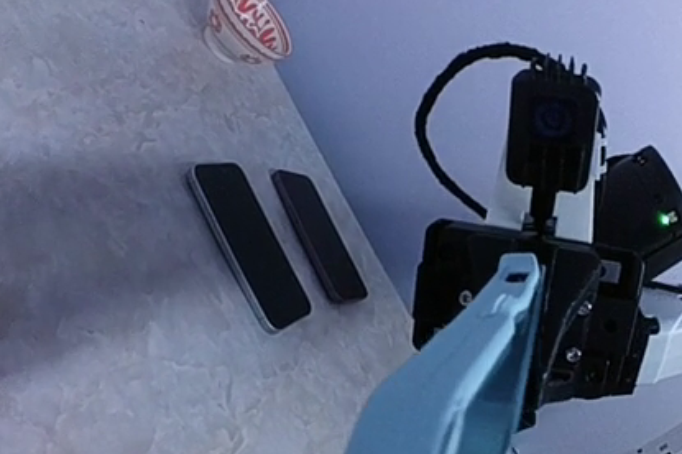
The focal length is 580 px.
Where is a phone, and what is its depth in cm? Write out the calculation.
Pixel: (244, 232)
Edge pixels: (209, 165), (290, 324)
Size in pixels = √((290 - 209)² + (324 - 165)²) = 178 px
Actual size ≈ 14.3 cm
Depth = focal length · actual size / size in pixels = 580 · 14.3 / 178 = 46.6 cm
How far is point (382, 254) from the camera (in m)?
0.78
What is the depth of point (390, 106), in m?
0.75
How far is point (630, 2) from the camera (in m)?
0.65
